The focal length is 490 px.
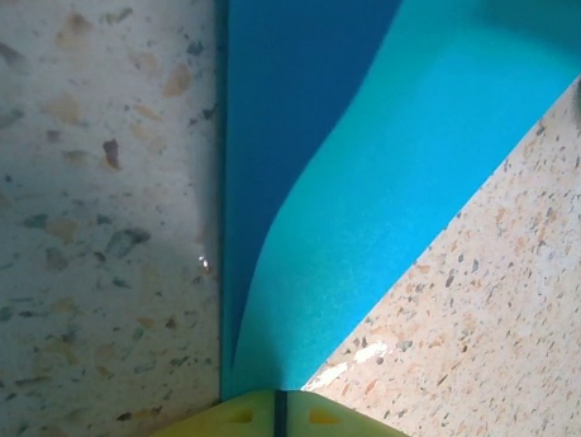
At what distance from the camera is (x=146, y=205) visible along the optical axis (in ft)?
0.215

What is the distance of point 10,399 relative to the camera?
0.062 metres

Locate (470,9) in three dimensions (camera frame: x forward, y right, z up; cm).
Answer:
(9.0, 3.2, 3.7)

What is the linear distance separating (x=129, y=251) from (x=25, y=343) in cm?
1.7

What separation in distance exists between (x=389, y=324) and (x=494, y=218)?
38 millimetres

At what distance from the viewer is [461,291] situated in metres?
0.123

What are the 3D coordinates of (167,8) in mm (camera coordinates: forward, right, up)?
(60, -15, 25)

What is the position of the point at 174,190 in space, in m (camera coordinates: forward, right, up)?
(0.067, -0.016, 0.004)

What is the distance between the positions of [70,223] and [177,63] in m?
0.024

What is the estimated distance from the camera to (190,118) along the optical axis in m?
0.066

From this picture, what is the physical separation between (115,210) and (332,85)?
38 mm

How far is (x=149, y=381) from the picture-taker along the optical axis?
0.244 ft

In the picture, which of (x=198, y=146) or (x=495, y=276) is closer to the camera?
(x=198, y=146)

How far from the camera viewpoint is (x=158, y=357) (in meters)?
0.074

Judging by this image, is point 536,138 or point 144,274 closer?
point 144,274

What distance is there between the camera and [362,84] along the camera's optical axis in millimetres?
81

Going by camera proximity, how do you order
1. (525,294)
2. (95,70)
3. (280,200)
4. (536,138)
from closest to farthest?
(95,70), (280,200), (536,138), (525,294)

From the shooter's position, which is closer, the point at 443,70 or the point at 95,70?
the point at 95,70

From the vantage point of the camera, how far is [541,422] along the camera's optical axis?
0.629 feet

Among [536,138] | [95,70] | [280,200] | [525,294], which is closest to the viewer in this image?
[95,70]

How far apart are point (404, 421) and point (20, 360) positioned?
0.320 ft

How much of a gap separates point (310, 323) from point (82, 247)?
45 mm

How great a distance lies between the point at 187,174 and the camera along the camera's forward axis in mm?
68
